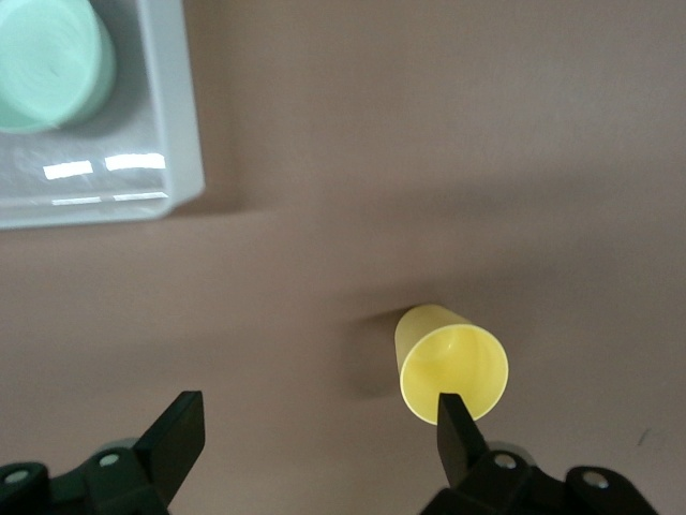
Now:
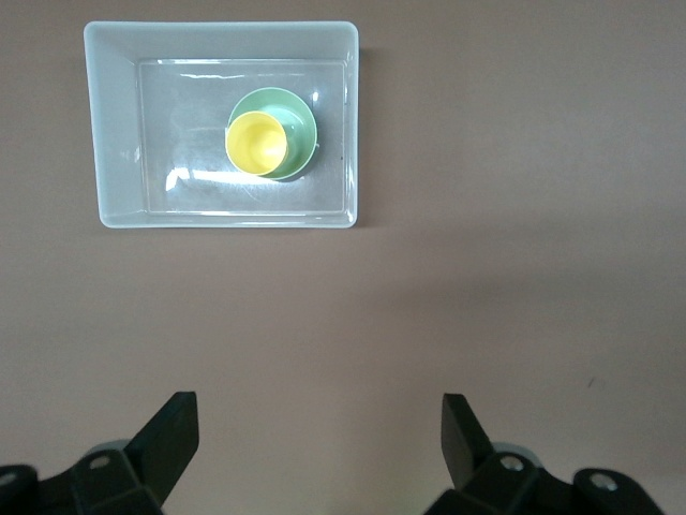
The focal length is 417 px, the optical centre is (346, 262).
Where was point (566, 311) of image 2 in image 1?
[600, 333]
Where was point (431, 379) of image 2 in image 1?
[382, 461]
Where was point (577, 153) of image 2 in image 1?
[610, 53]
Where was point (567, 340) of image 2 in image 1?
[603, 379]
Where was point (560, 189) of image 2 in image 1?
[582, 121]
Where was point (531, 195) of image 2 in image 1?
[531, 137]
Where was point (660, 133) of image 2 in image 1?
out of view
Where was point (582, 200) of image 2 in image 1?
[622, 138]
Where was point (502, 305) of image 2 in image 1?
[491, 331]
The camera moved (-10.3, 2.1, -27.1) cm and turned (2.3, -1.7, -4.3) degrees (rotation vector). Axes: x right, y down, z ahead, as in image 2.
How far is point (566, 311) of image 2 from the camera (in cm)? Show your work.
In image 1: (600, 333)
Lens distortion: small
With the camera's turn undone = (600, 333) rotated by (-2.3, 1.7, 4.3) degrees = (613, 372)
Disparity in y = 372 - 311 = 61 px
Pixels from centre = 372 - 262 = 110 px
Depth = (focal length * move down - pixels from centre * move ahead) / disparity = (417 * 2.1 - 110 * (-27.1)) / 61 = (875.7 - (-2981)) / 61 = 3856.7 / 61 = 63.2 cm
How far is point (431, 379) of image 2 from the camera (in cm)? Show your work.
In image 1: (382, 461)
Lens distortion: small
With the camera's turn undone = (382, 461) rotated by (-2.3, 1.7, 4.3) degrees = (379, 485)
Disparity in y = 485 - 379 = 106 px
Pixels from centre = 485 - 262 = 223 px
Depth = (focal length * move down - pixels from centre * move ahead) / disparity = (417 * 2.1 - 223 * (-27.1)) / 106 = (875.7 - (-6043.3)) / 106 = 6919 / 106 = 65.3 cm
